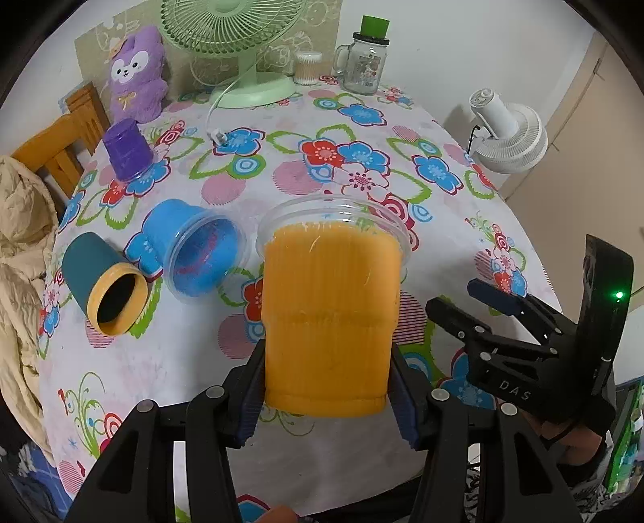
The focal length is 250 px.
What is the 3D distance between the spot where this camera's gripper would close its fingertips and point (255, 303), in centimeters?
9.1

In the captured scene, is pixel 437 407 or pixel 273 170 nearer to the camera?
pixel 437 407

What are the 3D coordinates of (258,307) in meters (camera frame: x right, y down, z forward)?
(-0.054, 0.023, 0.198)

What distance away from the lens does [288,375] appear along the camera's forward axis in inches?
3.43

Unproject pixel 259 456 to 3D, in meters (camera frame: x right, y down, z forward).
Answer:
(-0.049, 0.134, 0.148)

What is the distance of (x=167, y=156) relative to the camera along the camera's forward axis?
0.27 m

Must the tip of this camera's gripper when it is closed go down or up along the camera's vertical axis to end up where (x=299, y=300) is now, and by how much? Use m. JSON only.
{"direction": "up", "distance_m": 0.027}

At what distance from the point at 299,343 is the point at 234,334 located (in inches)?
4.71

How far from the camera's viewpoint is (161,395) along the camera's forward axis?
0.511 feet

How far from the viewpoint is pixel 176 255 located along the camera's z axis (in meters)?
0.14

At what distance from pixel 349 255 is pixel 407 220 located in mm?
196

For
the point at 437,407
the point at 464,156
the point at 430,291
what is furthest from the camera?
the point at 464,156

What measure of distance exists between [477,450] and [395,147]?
15.48 inches

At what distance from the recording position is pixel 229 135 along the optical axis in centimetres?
29.5

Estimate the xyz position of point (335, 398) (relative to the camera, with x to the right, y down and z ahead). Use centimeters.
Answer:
(0.4, 4.3, 8.3)

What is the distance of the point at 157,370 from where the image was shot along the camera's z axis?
164 millimetres

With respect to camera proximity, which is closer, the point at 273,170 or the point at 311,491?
the point at 311,491

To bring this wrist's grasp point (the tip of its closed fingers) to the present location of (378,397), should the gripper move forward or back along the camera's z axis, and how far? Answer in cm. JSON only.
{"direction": "back", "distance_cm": 4.4}

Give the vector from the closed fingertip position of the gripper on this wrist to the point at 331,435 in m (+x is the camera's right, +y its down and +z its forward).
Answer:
(0.006, 0.083, 0.031)

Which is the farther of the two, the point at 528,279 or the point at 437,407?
the point at 528,279

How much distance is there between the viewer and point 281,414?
166 mm

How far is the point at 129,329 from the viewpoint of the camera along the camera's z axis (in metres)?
0.17

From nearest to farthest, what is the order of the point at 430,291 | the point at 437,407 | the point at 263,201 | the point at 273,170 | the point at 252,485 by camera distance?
the point at 437,407
the point at 252,485
the point at 430,291
the point at 263,201
the point at 273,170

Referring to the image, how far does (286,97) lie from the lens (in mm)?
361

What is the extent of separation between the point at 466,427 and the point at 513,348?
95 mm

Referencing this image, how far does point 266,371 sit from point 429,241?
22.0 centimetres

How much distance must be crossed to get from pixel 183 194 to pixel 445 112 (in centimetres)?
82.8
